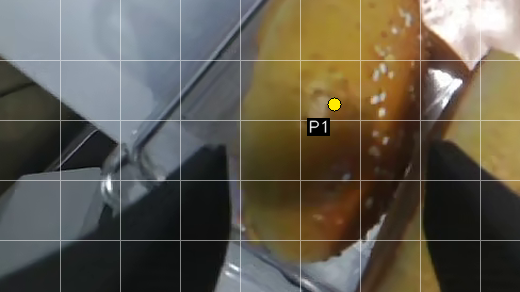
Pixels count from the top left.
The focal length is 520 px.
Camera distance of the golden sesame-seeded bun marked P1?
~11.8 centimeters
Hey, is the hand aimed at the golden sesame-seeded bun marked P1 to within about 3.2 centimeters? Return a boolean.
True
